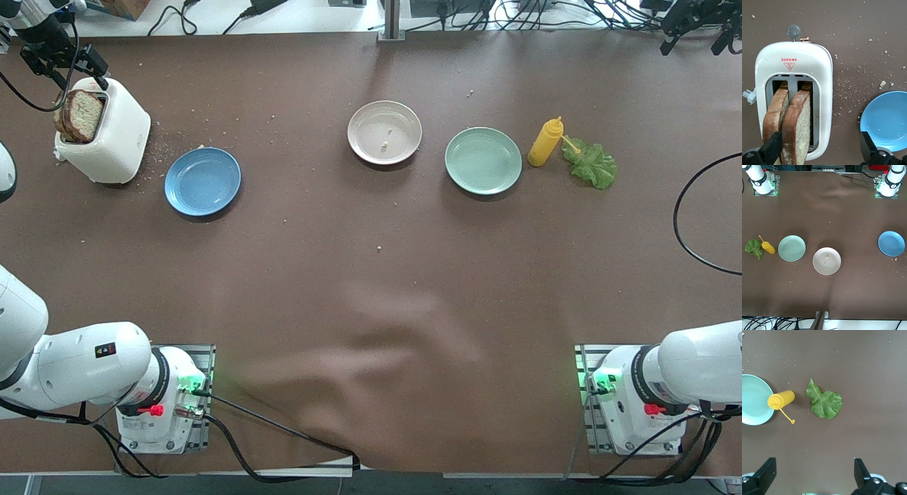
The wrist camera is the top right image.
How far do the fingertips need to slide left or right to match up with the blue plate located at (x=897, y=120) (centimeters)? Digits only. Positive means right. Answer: 21.9
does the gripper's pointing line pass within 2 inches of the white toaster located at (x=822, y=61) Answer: no
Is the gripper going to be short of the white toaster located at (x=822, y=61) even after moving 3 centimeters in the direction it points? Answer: yes
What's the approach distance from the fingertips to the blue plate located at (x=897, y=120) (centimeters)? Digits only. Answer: 24.0
